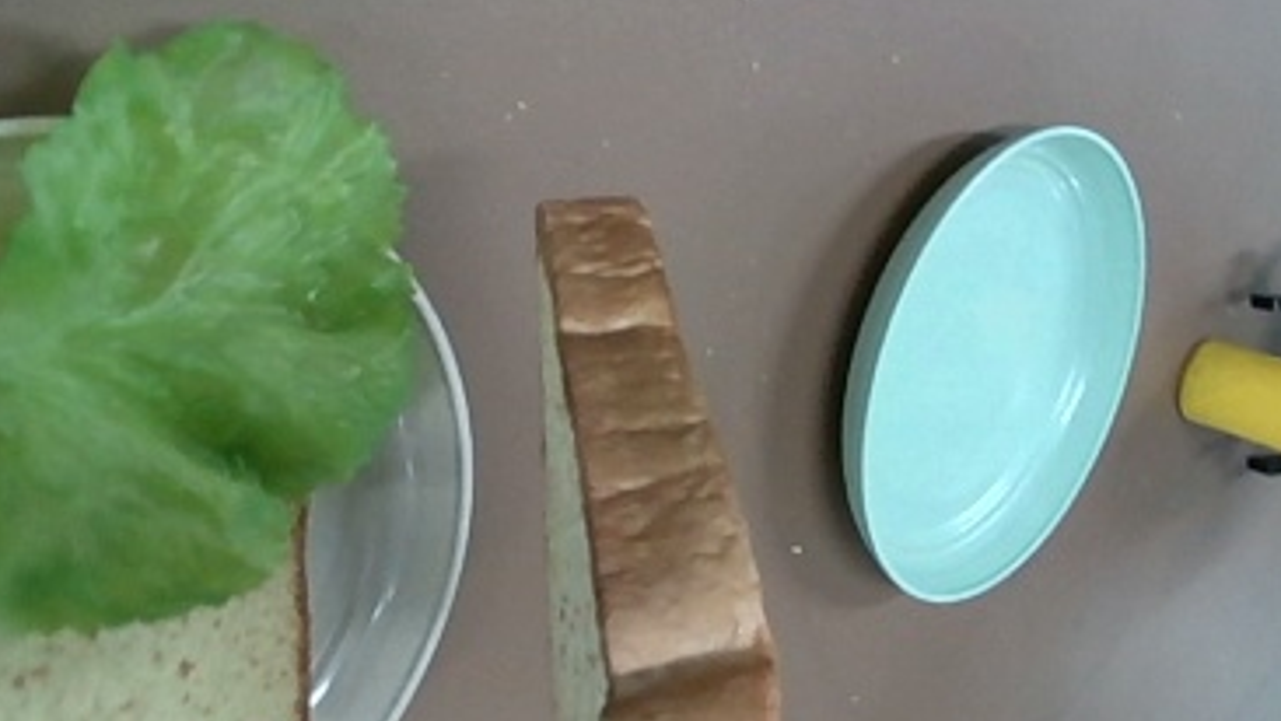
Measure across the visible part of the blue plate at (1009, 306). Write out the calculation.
True size ≈ 19.7 cm
Edges: (906, 588), (1078, 129)
Size in pixels = sqrt((1078 - 906)^2 + (588 - 129)^2) = 490 px
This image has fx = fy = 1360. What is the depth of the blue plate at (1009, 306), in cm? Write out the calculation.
Distance from the camera = focal length * true size / size in pixels = 1360 * 19.7 / 490 = 54.7 cm
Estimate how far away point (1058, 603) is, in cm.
71.4
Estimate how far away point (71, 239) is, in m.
0.240
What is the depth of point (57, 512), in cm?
25.1
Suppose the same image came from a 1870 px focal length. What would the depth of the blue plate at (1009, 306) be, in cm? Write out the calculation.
Distance from the camera = focal length * true size / size in pixels = 1870 * 19.7 / 490 = 75.2 cm
